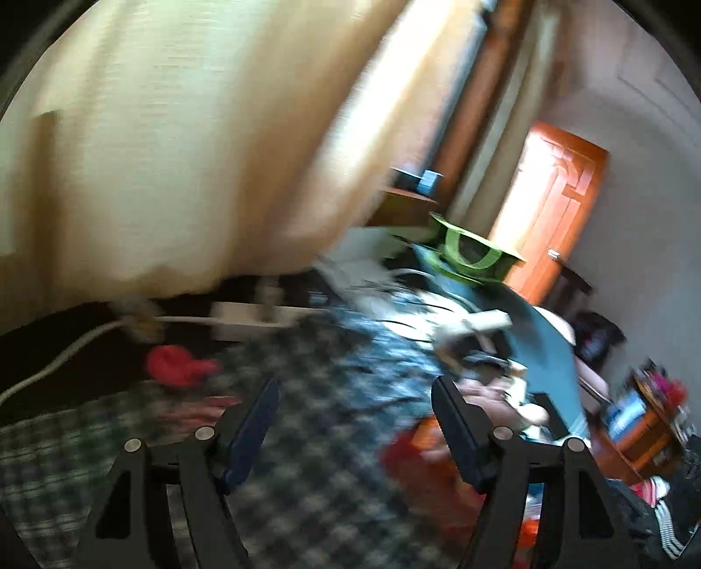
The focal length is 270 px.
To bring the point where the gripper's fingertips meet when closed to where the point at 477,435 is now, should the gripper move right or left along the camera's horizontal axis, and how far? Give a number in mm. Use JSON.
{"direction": "right", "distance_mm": 39}

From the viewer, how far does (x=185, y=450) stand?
0.06m

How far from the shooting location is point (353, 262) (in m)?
0.76

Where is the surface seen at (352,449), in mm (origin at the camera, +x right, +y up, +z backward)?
(-2, -144, -246)

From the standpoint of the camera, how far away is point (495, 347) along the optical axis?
0.49m

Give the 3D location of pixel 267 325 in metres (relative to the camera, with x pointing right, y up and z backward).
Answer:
(-0.106, -0.023, -0.315)

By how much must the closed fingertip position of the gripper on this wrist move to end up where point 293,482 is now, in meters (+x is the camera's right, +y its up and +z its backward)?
(-0.054, -0.121, -0.067)

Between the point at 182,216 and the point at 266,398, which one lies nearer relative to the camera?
the point at 266,398

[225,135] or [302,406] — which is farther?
[302,406]

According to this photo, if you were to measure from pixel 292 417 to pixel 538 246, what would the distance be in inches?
84.52

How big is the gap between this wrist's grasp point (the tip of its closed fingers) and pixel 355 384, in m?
0.20

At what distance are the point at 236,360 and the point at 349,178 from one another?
1.084ft

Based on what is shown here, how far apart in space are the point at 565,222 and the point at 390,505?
7.068 feet

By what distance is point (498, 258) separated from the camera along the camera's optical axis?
65.1cm

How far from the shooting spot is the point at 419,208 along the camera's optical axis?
2.931 ft

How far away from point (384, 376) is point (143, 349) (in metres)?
0.30

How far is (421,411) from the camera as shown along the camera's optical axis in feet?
1.04

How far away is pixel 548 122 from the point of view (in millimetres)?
1362

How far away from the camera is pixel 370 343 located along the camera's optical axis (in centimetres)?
37.8

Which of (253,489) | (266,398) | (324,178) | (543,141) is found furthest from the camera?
(543,141)

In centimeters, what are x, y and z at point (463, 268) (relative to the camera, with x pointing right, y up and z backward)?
(25.5, 9.0, -59.0)

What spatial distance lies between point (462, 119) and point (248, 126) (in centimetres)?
98.6

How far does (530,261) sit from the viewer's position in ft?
5.79

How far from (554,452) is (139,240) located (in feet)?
1.05

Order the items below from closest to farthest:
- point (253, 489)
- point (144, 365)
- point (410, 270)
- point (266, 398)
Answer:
point (266, 398), point (253, 489), point (144, 365), point (410, 270)

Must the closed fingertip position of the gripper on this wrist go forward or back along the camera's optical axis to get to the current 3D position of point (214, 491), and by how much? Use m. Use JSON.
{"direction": "back", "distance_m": 0.082}

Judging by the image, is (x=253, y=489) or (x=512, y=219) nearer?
(x=253, y=489)
